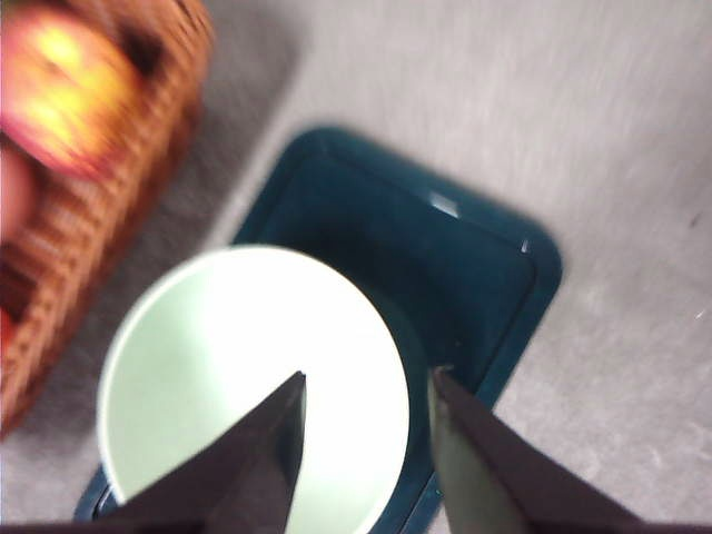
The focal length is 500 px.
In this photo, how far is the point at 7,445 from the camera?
0.951ft

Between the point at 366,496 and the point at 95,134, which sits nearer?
the point at 366,496

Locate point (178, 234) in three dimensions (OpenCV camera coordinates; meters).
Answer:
(-0.107, -0.018, 0.290)

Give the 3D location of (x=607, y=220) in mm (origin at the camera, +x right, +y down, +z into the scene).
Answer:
(120, -22, 249)

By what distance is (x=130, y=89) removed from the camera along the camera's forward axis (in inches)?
9.64

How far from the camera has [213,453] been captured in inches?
3.34

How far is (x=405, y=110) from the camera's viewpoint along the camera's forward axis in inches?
10.87

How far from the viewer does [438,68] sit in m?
0.276

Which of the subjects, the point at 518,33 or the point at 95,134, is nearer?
the point at 95,134

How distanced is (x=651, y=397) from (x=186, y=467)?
8.85 inches

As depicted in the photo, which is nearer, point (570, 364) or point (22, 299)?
point (570, 364)

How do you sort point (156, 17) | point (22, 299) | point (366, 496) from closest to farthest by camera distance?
1. point (366, 496)
2. point (156, 17)
3. point (22, 299)

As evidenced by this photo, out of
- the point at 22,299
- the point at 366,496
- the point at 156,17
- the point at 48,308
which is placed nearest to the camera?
the point at 366,496

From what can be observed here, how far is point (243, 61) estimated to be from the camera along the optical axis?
298 millimetres

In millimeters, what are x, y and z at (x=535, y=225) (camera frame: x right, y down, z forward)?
(83, -20, 247)

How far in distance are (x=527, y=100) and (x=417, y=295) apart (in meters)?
0.118

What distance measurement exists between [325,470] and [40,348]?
5.51 inches

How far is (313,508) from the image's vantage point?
0.728ft

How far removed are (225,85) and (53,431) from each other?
8.72 inches

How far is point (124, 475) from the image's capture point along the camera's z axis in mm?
214

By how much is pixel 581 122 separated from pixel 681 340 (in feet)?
0.382

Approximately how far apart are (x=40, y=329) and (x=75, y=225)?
0.291ft

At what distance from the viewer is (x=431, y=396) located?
0.374ft
